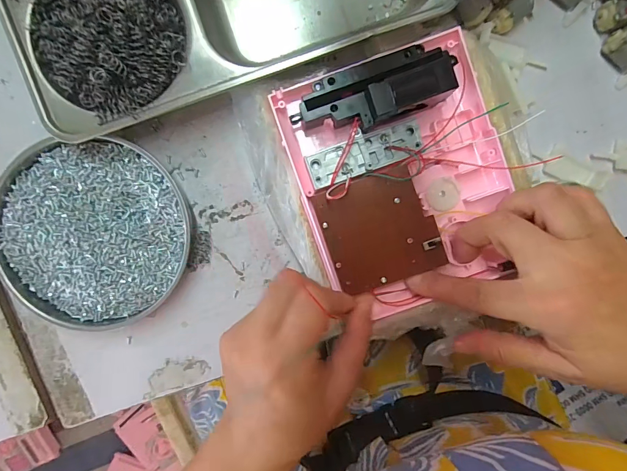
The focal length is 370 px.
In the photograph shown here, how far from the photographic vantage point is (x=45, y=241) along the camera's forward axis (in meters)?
0.258

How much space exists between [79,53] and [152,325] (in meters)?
0.193

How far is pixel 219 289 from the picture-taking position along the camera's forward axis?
285 millimetres

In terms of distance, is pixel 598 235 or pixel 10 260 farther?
pixel 10 260

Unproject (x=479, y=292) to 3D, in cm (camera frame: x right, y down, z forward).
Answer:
(9.8, 3.3, 21.6)

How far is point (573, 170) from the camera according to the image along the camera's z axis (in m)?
0.280

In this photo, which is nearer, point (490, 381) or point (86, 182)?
point (86, 182)

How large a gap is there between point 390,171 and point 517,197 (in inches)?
3.03

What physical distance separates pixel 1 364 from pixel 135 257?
0.450 ft

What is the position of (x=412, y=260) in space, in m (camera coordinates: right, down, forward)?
(0.067, 0.017, 0.247)

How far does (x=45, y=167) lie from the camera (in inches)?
10.07

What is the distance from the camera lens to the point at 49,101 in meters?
0.234

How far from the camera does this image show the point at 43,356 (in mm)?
283

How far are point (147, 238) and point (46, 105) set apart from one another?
0.104 metres

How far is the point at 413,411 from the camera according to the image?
28.5 cm

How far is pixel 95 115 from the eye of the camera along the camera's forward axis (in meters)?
0.233

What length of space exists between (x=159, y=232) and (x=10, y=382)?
0.545ft

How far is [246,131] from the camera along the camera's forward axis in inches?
9.56

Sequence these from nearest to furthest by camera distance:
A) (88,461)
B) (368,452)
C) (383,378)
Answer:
(368,452)
(383,378)
(88,461)

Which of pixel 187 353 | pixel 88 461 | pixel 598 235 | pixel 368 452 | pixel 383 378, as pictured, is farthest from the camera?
pixel 88 461

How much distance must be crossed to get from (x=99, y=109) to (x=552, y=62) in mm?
323

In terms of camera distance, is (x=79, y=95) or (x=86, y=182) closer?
(x=79, y=95)

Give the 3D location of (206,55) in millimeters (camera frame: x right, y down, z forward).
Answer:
(-69, -116, 236)
